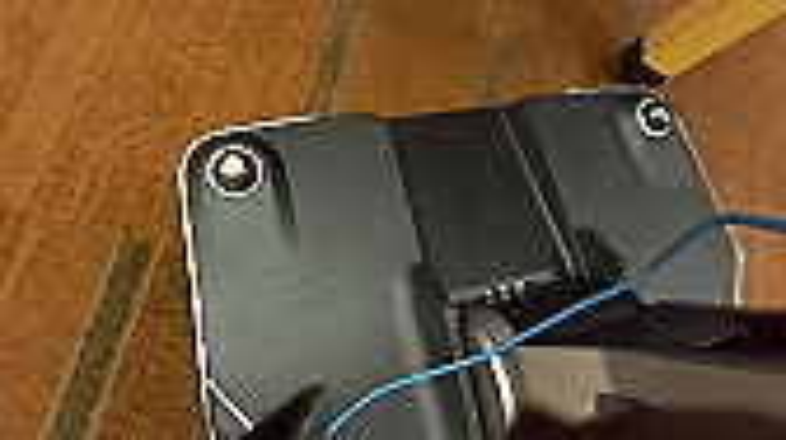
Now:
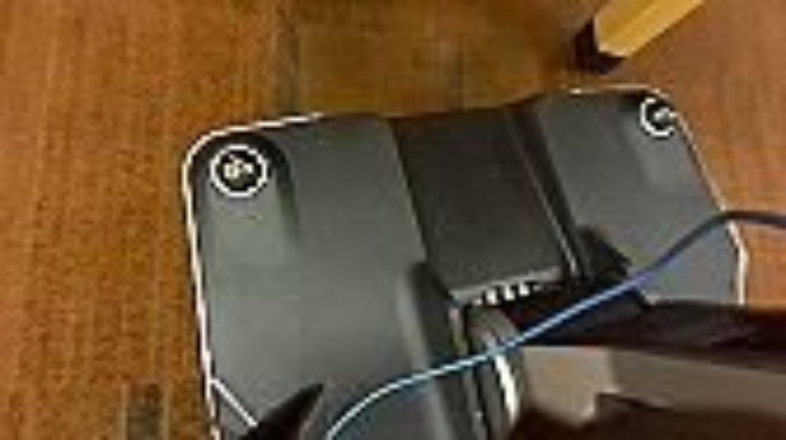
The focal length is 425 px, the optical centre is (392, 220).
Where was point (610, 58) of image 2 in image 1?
[652, 73]
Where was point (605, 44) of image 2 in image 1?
[651, 59]
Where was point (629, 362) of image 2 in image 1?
on the gripper
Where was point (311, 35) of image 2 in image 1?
out of view
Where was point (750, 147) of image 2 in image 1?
[778, 205]
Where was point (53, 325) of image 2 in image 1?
[76, 161]
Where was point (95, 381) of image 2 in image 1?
[96, 221]
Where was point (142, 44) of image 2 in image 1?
out of view
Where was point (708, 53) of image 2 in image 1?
[755, 106]
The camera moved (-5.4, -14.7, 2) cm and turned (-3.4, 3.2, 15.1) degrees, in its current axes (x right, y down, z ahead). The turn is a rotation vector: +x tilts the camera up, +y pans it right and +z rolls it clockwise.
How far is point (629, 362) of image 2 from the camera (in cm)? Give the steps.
Match in image 1: it moves with the camera, so can't triangulate
Estimated depth ≈ 24.6 cm
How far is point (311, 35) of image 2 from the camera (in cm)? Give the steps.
Match in image 1: out of view, so can't triangulate
Estimated depth ≈ 79.4 cm
